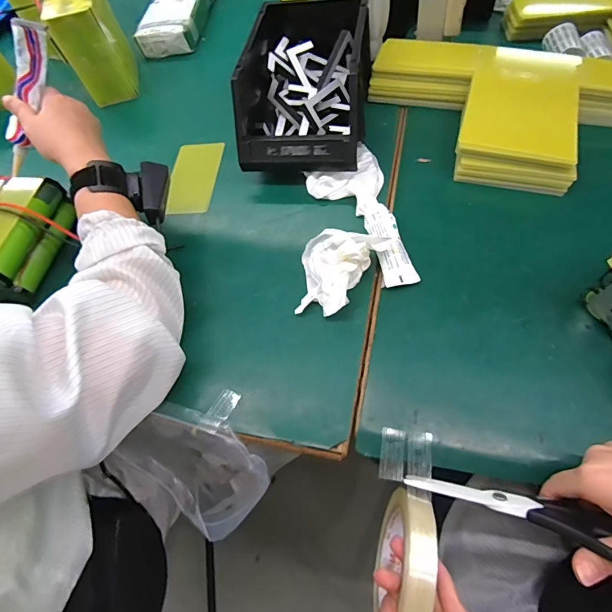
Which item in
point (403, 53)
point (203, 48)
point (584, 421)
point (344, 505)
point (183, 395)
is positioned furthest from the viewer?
point (344, 505)

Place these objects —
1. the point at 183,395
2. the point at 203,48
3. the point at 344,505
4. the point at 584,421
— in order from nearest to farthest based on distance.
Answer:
the point at 584,421 < the point at 183,395 < the point at 203,48 < the point at 344,505

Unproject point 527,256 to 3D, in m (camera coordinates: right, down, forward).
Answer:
(0.253, -0.057, 0.429)

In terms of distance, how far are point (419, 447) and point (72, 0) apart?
76.2 centimetres

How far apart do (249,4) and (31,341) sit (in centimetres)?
80.0

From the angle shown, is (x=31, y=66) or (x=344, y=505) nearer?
(x=31, y=66)

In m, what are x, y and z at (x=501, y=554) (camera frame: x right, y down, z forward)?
(0.223, 0.277, 0.462)

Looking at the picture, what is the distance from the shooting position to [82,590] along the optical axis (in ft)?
1.41

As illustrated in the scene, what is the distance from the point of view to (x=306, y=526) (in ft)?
3.30

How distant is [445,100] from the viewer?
1.742 feet

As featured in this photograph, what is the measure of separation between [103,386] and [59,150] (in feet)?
0.88

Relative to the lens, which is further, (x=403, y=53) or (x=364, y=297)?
(x=403, y=53)

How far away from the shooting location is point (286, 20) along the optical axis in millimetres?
558

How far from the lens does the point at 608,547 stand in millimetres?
259

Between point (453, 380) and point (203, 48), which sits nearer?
point (453, 380)

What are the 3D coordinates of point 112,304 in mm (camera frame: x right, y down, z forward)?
(-165, -4, 353)

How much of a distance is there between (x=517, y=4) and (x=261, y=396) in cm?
74.3

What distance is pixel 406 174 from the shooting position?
502mm

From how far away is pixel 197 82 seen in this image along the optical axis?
68.7 cm

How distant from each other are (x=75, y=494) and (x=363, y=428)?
318mm

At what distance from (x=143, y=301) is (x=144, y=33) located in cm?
59.3

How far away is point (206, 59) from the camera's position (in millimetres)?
712

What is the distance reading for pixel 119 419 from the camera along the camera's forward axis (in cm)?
36.5
